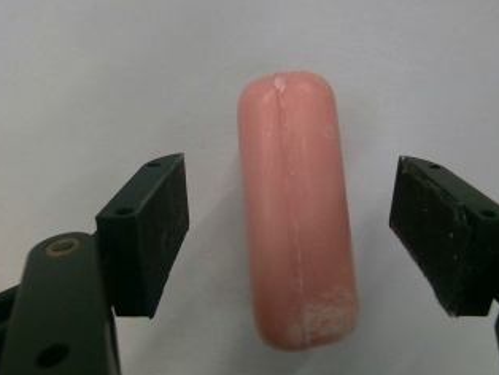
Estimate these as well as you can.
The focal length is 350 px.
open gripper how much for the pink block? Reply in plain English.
It's about 2.8 cm across.
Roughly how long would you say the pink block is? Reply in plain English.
It's 7.5 cm long.
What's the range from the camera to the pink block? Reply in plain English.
Looks like 9.1 cm.
